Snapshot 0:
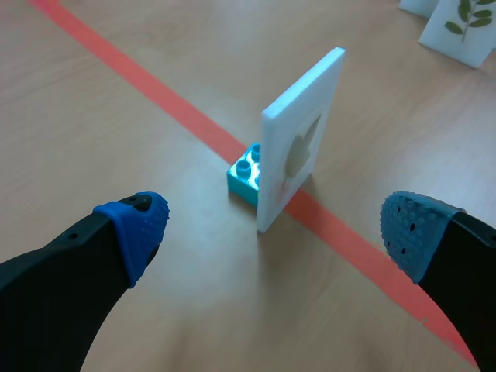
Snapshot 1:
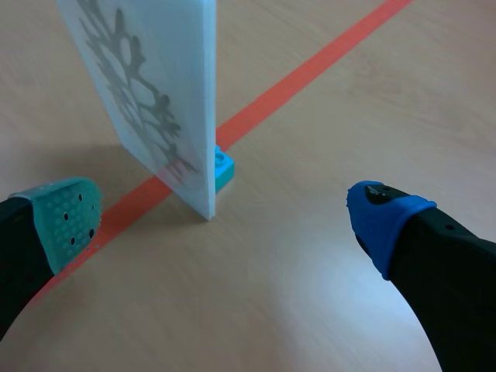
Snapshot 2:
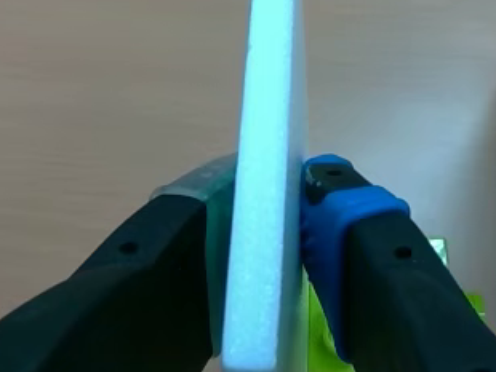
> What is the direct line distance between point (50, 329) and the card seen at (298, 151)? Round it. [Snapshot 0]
about 12 centimetres
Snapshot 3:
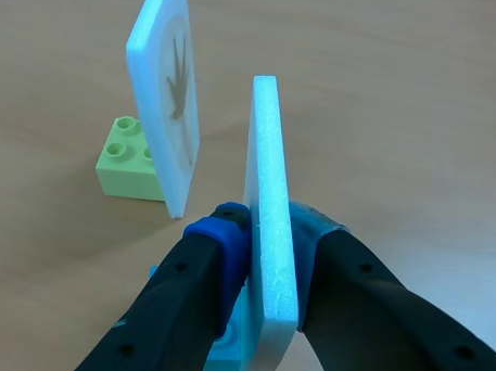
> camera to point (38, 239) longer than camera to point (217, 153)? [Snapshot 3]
no
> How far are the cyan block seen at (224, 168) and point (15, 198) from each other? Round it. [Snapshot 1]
about 13 centimetres
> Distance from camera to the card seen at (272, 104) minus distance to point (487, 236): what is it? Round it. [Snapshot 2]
about -9 centimetres
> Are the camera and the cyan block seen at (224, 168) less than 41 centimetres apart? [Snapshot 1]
yes
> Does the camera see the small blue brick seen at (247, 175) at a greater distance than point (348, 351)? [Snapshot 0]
yes
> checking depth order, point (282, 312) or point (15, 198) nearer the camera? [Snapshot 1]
point (15, 198)
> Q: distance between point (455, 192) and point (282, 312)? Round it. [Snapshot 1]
about 16 centimetres
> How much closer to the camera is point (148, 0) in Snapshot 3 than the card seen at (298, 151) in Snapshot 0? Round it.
4 centimetres
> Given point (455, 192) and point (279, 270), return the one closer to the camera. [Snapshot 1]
point (279, 270)
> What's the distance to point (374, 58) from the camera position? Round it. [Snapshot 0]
about 28 centimetres
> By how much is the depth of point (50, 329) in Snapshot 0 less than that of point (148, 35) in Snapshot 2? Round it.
15 centimetres
